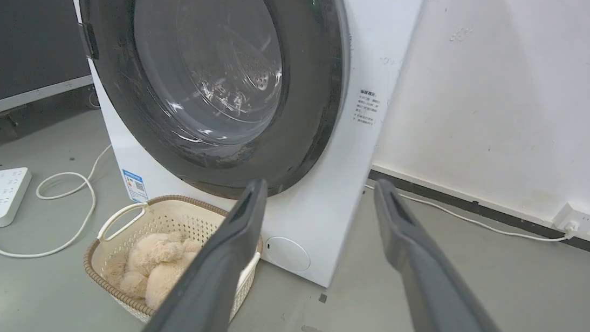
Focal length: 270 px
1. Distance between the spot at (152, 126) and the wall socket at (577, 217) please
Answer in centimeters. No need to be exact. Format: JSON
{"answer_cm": 119}
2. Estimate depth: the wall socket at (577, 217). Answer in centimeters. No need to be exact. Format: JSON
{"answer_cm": 73}
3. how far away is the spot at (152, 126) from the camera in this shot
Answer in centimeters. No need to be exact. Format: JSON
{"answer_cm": 52}
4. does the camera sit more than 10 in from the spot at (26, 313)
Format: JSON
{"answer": true}
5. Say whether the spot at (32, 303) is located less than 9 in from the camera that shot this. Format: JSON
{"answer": false}
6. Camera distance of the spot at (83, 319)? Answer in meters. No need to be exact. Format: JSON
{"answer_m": 0.53}
